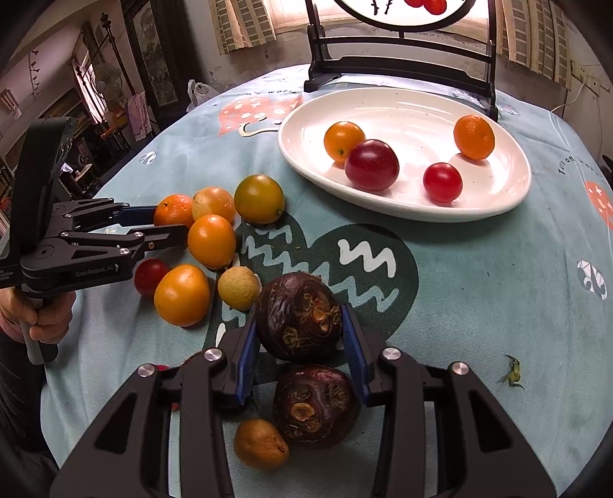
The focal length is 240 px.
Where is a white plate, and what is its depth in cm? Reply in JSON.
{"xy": [413, 122], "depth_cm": 24.0}
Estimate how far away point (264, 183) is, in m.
0.17
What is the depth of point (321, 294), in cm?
10.9
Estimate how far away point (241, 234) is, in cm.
18.4
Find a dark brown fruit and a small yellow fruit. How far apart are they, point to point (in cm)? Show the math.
Dark brown fruit: at (297, 310), depth: about 10.1 cm
Small yellow fruit: at (237, 286), depth: about 13.1 cm
Difference across the image: about 3.6 cm
Depth difference = 13.1 - 10.1 = 3.0 cm
Distance = sqrt(difference across the image^2 + depth difference^2) = sqrt(3.6^2 + 3.0^2) = 4.7 cm
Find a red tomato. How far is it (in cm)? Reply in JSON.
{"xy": [443, 185], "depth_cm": 13.7}
